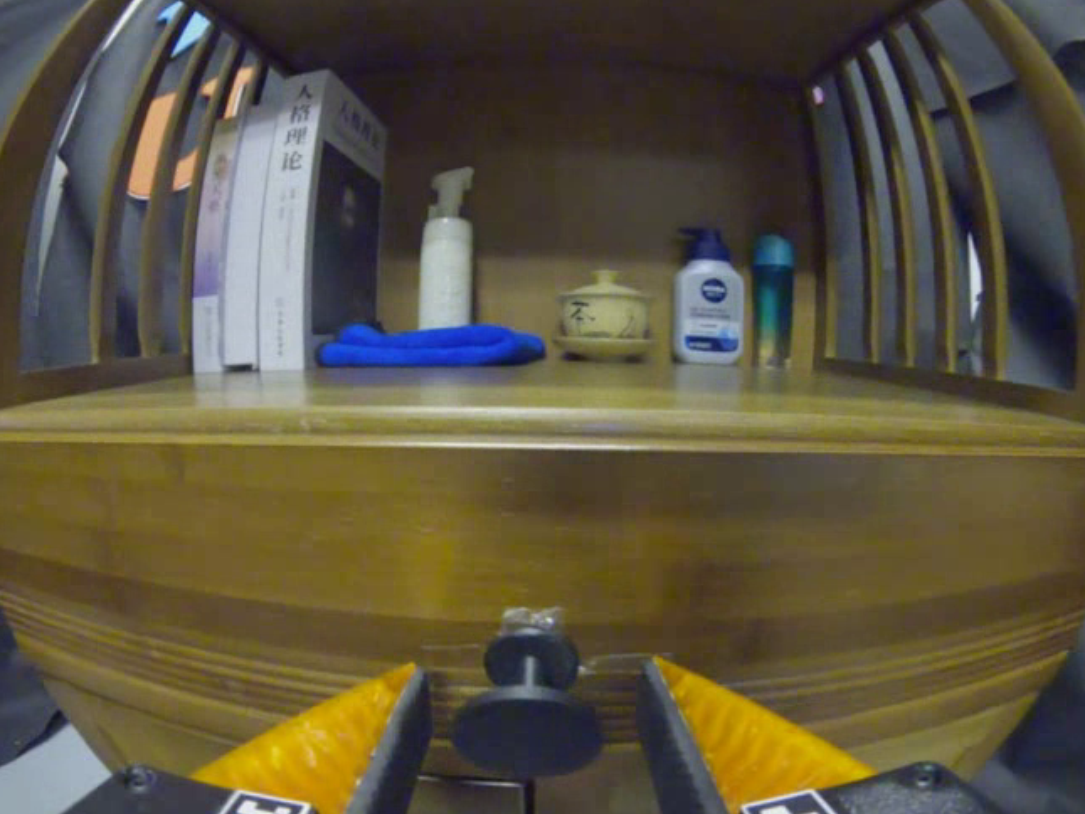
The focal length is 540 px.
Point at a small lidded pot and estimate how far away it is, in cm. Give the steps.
Location: (604, 311)
Edges: (559, 315), (650, 315)
Size in the image = 650 - 559 = 91 px
Physical size ~ 7.1 cm
Distance = focal length * physical size / size in the image = 540 * 7.1 / 91 = 42.1 cm
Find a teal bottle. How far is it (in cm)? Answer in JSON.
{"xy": [772, 296], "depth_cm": 44.4}
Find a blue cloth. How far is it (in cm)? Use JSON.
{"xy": [431, 345], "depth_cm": 33.9}
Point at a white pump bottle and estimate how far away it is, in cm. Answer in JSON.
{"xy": [446, 258], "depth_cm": 41.1}
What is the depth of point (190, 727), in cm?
15.7
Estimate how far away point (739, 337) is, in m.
0.434
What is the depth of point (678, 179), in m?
0.440
